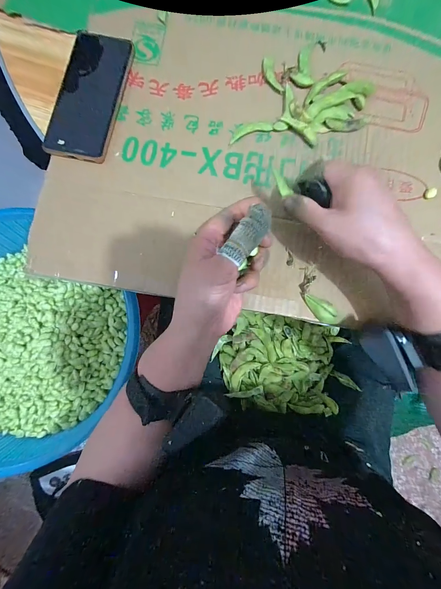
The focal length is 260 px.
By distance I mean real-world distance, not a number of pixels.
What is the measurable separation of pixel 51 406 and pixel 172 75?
1.713 feet

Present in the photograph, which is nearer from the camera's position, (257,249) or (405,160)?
(257,249)

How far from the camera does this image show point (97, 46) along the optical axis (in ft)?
1.090

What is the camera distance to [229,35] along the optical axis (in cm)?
34.2

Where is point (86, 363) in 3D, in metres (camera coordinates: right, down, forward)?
(-0.215, 0.110, 0.418)

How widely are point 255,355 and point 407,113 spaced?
0.408 meters

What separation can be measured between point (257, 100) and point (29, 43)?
0.311 metres

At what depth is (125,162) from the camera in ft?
1.052

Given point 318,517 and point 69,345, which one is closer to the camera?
point 318,517

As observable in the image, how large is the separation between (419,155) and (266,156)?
7.46 inches

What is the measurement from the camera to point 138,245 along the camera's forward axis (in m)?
0.303

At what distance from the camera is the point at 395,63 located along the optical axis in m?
0.337

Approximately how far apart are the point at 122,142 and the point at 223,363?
1.239 ft

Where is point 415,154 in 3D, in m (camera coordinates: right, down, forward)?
(0.242, -0.174, 0.323)

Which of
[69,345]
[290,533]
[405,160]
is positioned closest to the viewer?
[290,533]

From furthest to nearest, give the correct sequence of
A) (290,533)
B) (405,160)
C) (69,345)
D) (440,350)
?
1. (69,345)
2. (405,160)
3. (440,350)
4. (290,533)

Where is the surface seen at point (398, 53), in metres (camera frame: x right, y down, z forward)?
(0.229, -0.310, 0.336)

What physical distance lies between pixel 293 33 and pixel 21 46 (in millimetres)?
357

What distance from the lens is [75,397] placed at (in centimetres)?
43.2

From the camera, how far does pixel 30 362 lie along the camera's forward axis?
1.337ft

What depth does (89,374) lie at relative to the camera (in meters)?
0.428

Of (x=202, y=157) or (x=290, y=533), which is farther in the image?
(x=202, y=157)

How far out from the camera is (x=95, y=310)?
445 millimetres
